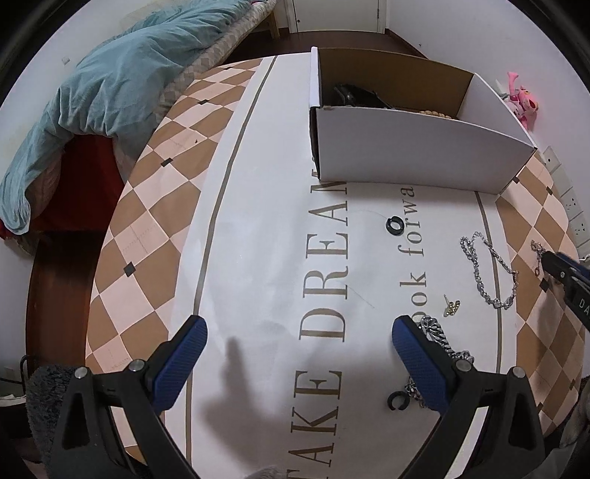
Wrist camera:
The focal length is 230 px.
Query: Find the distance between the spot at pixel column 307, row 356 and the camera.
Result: roughly 0.125 m
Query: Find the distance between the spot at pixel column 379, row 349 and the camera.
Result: roughly 0.121 m
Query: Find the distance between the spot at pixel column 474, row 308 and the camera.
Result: roughly 0.120 m
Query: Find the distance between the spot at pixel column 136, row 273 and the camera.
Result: roughly 0.164 m
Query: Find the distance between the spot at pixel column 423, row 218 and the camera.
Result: roughly 0.153 m
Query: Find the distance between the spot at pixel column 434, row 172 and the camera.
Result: roughly 0.147 m
